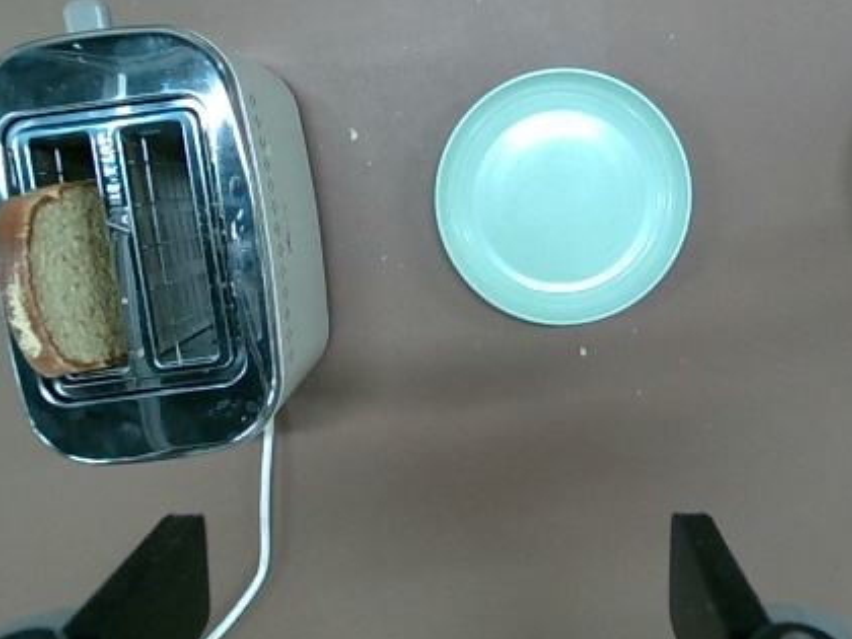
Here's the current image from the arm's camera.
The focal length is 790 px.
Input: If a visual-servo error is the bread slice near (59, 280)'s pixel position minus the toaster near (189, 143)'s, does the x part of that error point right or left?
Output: Left
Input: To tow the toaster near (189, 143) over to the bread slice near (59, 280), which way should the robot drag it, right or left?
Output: Left
